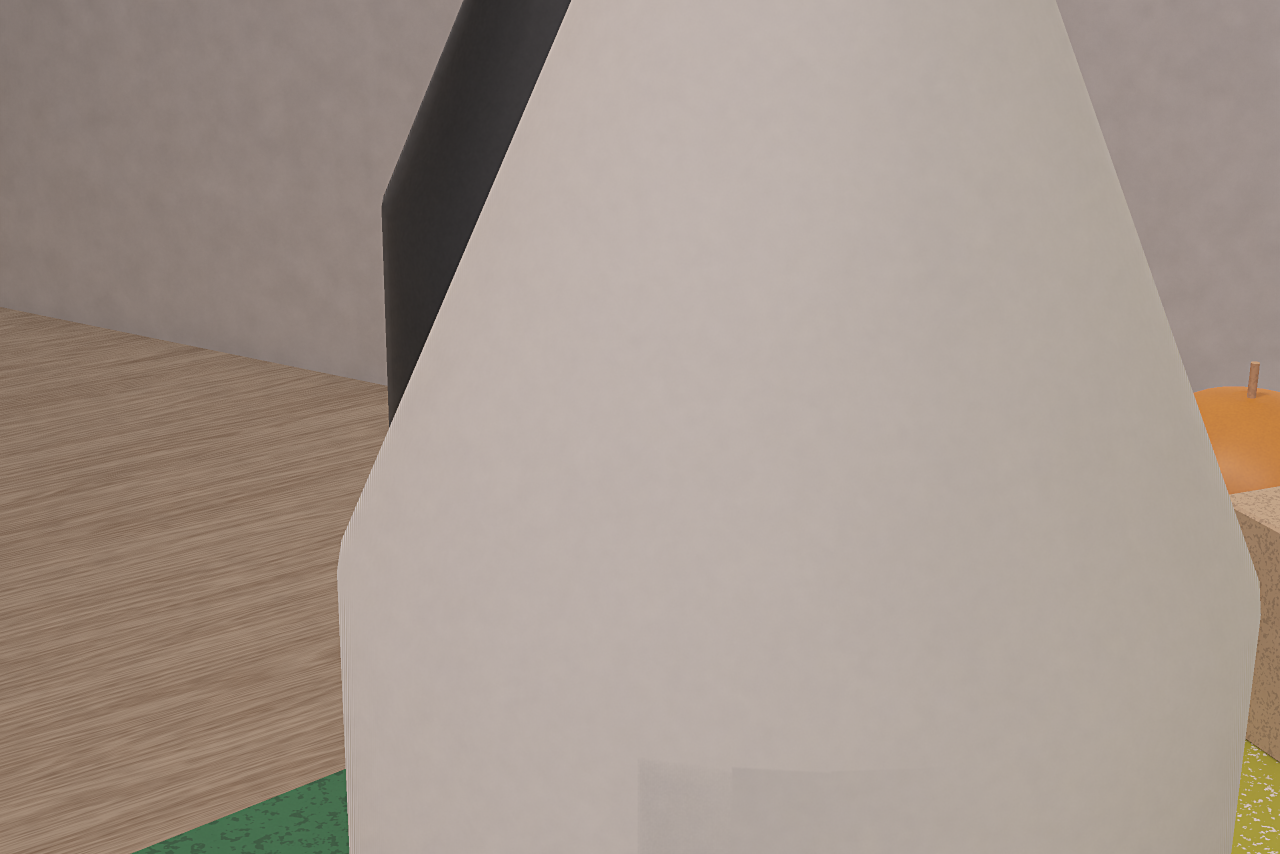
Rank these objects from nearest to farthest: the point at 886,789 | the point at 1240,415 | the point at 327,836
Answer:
the point at 886,789 → the point at 327,836 → the point at 1240,415

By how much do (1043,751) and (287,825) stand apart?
0.978 feet

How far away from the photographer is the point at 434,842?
0.150 metres

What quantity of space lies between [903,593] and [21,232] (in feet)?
12.642

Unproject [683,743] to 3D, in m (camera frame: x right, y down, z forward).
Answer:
(0.003, 0.021, 0.136)

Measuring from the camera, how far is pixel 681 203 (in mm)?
139

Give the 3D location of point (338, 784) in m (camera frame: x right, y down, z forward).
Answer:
(-0.064, 0.076, 0.428)

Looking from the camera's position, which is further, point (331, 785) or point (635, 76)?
point (331, 785)

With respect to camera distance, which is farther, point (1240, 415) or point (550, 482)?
point (1240, 415)

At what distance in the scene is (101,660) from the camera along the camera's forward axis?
2455mm

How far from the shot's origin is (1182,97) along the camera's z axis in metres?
2.634

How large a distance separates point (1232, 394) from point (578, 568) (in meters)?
0.465

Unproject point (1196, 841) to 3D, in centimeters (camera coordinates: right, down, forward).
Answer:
(4.2, 3.1, 15.1)

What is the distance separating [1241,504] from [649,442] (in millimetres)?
410

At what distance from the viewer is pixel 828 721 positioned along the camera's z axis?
0.134 meters

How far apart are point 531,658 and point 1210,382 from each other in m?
2.702

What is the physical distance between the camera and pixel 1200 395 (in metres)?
0.576

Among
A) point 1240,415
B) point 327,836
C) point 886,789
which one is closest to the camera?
point 886,789

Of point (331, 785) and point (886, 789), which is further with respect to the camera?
point (331, 785)

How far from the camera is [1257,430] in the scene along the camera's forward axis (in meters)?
0.553

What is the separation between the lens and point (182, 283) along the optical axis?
3.617m

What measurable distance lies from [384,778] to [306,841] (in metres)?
0.262

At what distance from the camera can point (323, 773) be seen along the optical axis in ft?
7.222
